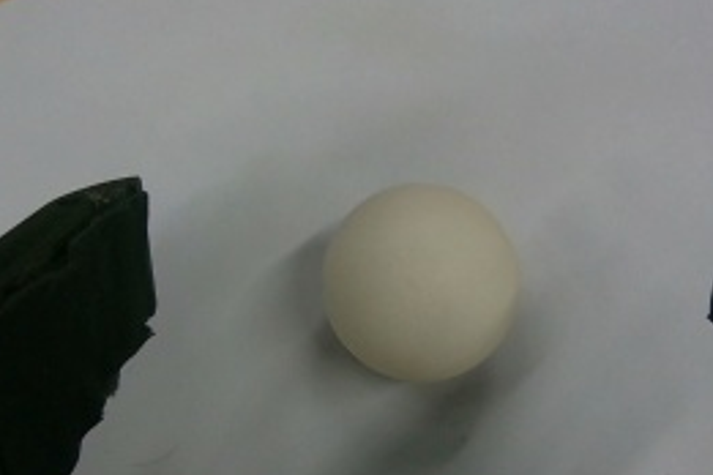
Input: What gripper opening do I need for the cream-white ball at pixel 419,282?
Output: 4 cm
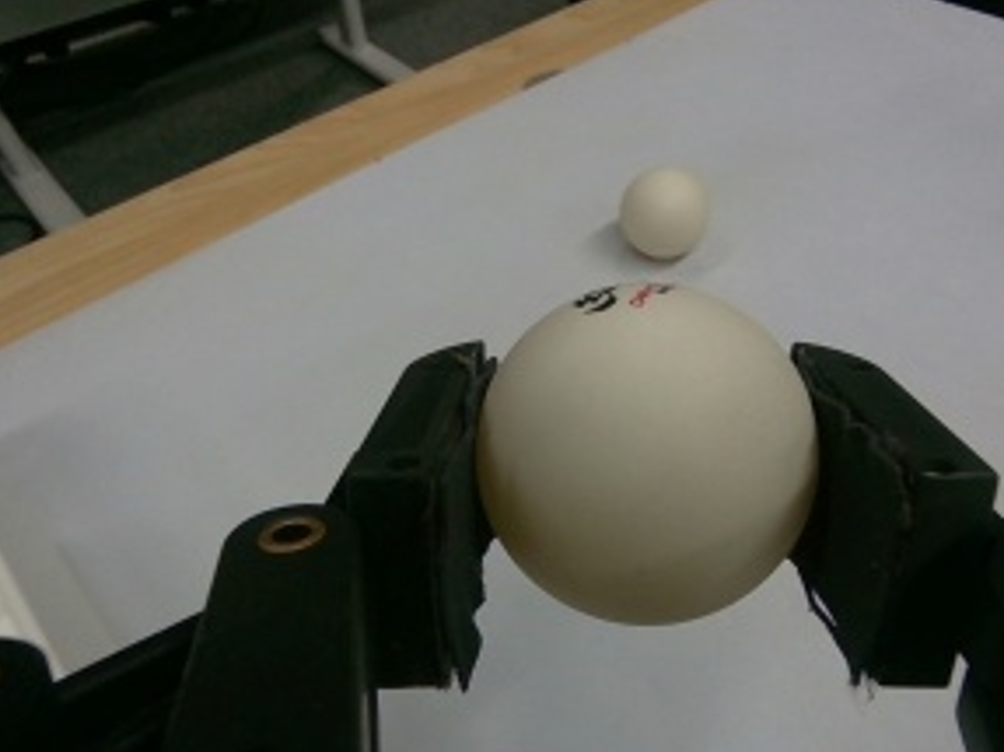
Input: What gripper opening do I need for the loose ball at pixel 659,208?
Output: 4 cm
